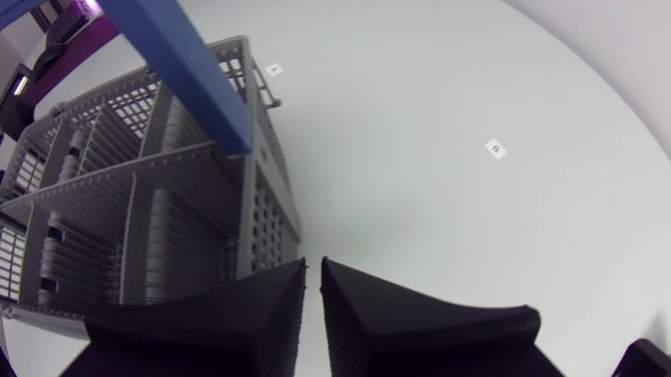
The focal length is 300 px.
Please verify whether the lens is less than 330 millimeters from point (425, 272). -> yep
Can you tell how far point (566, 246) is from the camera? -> 192 millimeters
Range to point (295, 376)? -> 172 millimeters
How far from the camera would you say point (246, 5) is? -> 380 millimeters
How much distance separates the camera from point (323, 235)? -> 216 millimeters
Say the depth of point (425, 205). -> 220 millimeters
